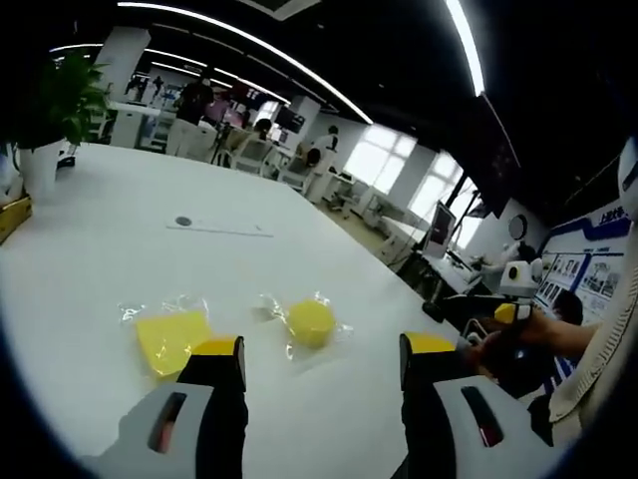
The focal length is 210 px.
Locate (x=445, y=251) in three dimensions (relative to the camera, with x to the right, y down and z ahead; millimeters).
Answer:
(661, 65, 1010)

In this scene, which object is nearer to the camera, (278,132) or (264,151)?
(264,151)

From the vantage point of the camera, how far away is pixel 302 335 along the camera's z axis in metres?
0.29

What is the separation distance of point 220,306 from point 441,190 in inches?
198.29

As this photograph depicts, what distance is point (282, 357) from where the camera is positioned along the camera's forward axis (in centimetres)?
26.2

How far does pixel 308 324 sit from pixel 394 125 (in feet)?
19.64

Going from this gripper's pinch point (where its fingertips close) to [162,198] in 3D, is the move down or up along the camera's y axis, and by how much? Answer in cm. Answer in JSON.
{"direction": "up", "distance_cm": 16.1}

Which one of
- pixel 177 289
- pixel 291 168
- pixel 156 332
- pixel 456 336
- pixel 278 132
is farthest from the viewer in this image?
pixel 278 132

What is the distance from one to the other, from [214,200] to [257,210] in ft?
0.50

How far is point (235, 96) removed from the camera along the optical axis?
97.65 inches

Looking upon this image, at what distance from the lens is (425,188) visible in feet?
14.65

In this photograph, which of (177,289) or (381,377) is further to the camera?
(381,377)

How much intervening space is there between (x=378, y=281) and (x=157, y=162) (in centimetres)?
93.4

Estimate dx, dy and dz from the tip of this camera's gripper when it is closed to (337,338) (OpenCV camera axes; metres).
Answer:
(0.028, 0.126, 0.225)

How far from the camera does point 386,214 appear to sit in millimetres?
4878

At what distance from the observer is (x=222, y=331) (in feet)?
0.81

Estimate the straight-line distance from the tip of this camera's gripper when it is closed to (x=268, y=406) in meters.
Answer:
0.17

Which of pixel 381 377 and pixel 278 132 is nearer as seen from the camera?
pixel 381 377

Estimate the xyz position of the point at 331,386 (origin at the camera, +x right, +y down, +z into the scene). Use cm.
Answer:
(1.2, 21.0, 25.1)

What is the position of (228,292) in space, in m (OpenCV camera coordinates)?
(-0.156, 0.087, 0.317)

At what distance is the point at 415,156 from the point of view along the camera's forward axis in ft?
15.19

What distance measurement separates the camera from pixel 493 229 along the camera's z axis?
10.810ft

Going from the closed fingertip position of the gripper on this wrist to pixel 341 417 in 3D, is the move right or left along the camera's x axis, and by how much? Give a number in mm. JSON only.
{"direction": "right", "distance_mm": 27}

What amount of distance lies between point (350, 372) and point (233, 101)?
3.54 metres

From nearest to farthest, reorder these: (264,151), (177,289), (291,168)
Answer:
(177,289) → (264,151) → (291,168)

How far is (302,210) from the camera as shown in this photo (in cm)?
92.9

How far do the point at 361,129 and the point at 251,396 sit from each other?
6437 mm
